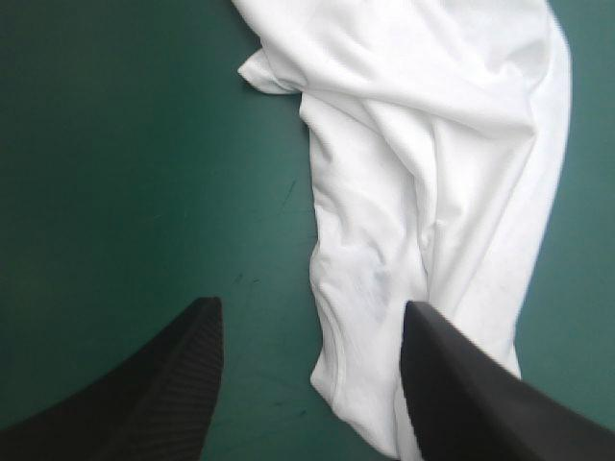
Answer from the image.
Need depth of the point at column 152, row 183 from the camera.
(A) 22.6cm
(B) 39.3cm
(B) 39.3cm
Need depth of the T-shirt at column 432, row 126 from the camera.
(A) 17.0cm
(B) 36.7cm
(B) 36.7cm
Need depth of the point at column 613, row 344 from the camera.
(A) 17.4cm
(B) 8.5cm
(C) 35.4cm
(C) 35.4cm
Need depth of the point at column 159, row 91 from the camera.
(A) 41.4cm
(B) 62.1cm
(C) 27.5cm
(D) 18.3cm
(A) 41.4cm
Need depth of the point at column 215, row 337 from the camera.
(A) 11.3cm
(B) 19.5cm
(A) 11.3cm
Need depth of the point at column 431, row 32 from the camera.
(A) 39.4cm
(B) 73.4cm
(A) 39.4cm
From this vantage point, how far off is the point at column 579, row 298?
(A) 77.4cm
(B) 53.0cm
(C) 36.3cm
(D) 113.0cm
(C) 36.3cm
